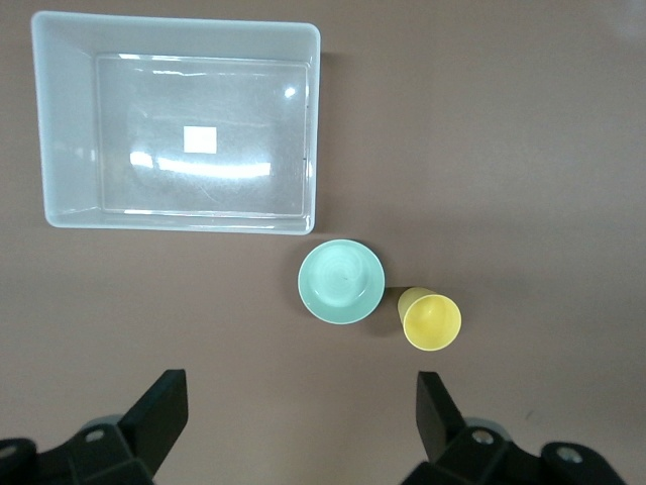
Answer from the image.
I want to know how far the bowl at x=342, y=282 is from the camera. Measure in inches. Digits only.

22.8

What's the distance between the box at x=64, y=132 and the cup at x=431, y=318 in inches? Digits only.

21.0

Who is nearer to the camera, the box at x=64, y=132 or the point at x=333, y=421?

box at x=64, y=132

